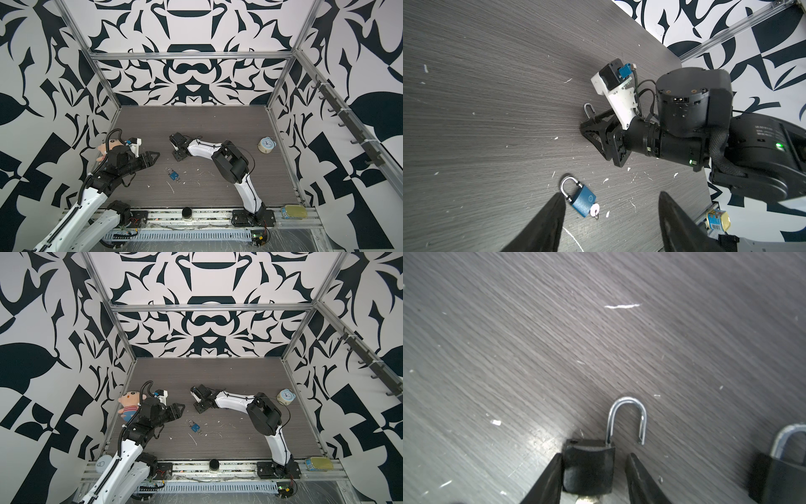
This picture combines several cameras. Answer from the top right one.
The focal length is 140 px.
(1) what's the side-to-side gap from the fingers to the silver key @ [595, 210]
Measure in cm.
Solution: 2.5 centimetres left
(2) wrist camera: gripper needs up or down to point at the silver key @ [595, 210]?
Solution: down
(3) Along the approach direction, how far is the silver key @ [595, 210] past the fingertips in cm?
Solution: approximately 10.7 centimetres
